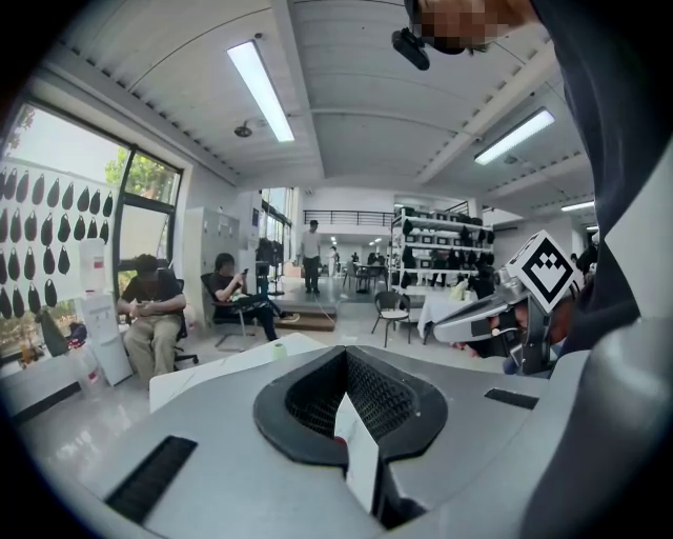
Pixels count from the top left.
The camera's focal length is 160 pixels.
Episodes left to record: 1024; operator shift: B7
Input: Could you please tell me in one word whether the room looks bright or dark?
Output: Bright
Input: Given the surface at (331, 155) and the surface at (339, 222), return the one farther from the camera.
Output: surface at (339, 222)
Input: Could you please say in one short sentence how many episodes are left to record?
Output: There are 1024 episodes left to record.
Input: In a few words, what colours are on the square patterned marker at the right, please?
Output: Black and white
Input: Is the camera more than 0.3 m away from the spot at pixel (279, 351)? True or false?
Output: true
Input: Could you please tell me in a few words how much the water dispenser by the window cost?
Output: Can't tell from the photo
